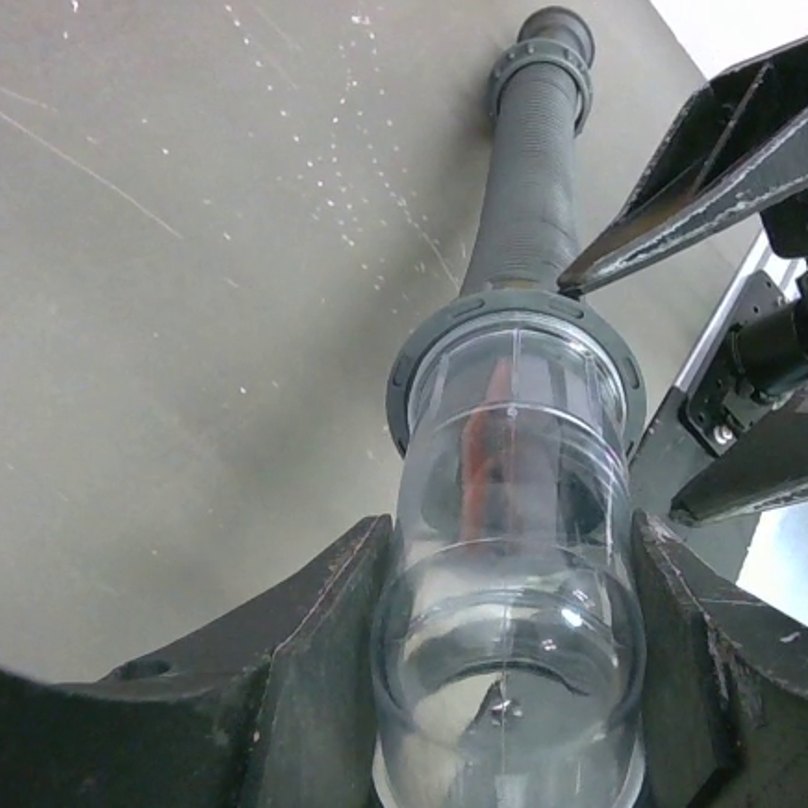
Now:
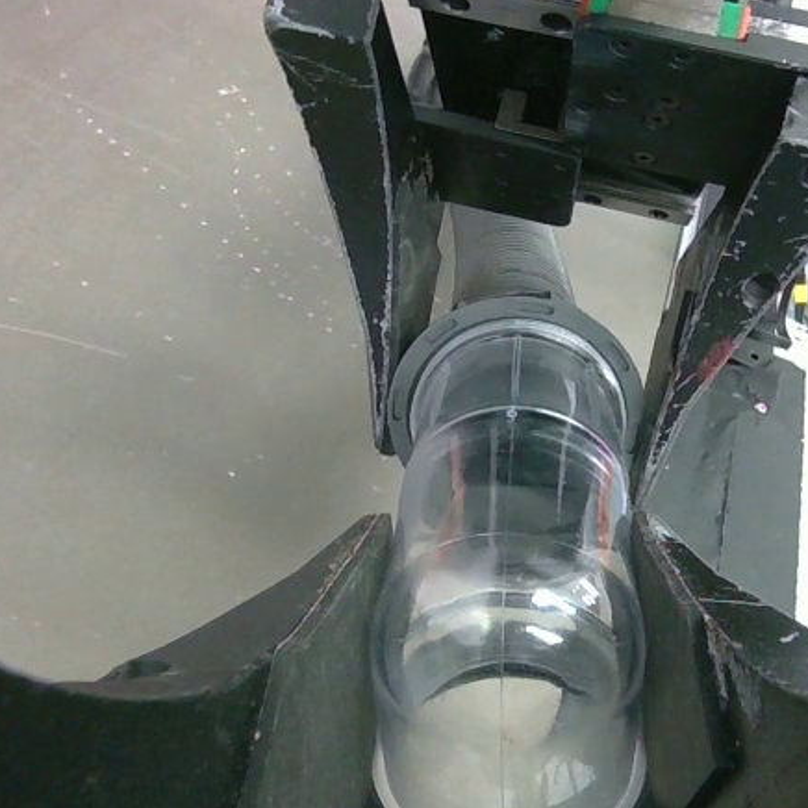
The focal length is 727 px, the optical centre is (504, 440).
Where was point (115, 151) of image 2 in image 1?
[237, 34]
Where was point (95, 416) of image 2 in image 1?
[133, 285]
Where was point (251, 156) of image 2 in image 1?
[360, 92]
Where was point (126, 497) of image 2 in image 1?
[137, 376]
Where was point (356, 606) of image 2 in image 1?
on the gripper
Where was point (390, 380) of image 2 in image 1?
moved
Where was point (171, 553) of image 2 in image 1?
[161, 446]
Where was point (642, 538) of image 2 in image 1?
on the gripper
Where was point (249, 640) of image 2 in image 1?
on the gripper
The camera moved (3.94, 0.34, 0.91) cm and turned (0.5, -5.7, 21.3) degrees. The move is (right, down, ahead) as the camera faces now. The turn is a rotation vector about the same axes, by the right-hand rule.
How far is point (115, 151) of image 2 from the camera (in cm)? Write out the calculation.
Same point in image 1: (237, 34)
Lens distortion: small
With the camera's turn undone = (237, 34) rotated by (-0.5, 5.7, -21.3) degrees = (195, 164)
Parallax in x = 195 - 115 = 80 px
Pixels from centre = 195 - 504 = -309 px
Depth = (focal length * move right - pixels from centre * move ahead) / parallax = (727 * 3.94 - (-309) * 0.91) / 80 = (2864.38 - (-281.19)) / 80 = 3145.57 / 80 = 39.3 cm
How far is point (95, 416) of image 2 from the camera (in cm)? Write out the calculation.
Same point in image 1: (133, 285)
Lens distortion: small
With the camera's turn undone = (133, 285) rotated by (-0.5, 5.7, -21.3) degrees = (191, 424)
Parallax in x = 191 - 95 = 96 px
Pixels from centre = 191 - 504 = -313 px
Depth = (focal length * move right - pixels from centre * move ahead) / parallax = (727 * 3.94 - (-313) * 0.91) / 96 = (2864.38 - (-284.83)) / 96 = 3149.21 / 96 = 32.8 cm
